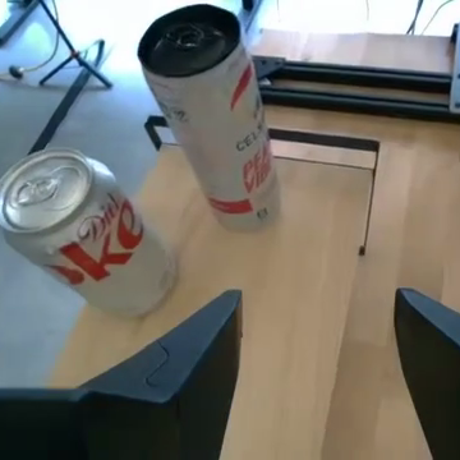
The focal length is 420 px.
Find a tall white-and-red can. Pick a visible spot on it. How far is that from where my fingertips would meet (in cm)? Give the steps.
Where the fingertips would meet: pixel (314, 306), depth ≈ 11.0 cm
Tall white-and-red can: pixel (215, 115), depth ≈ 21.4 cm
Forward = object depth − fingertip depth = 21.4 − 11.0 = 10.4 cm
Right of the fingertips ≈ -4.2 cm
Down from the fingertips ≈ -8.1 cm
Total distance = √(forward² + right² + down²) = √(10.4² + (-4.2)² + (-8.1)²) = 13.8 cm
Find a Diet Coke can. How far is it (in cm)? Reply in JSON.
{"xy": [88, 230], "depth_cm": 22.3}
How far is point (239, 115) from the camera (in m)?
0.222
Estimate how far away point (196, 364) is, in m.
0.066
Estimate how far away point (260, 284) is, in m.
0.306
